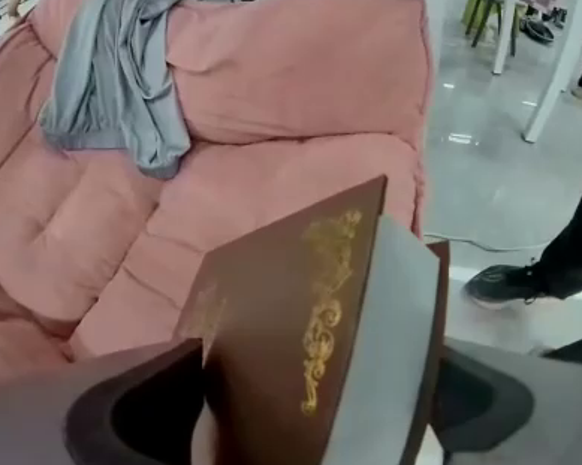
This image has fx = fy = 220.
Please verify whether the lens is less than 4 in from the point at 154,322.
no
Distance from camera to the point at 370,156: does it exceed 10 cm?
yes
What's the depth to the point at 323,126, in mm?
238 mm
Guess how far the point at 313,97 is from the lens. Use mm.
219 mm
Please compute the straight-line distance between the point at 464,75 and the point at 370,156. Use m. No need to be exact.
1.69 m
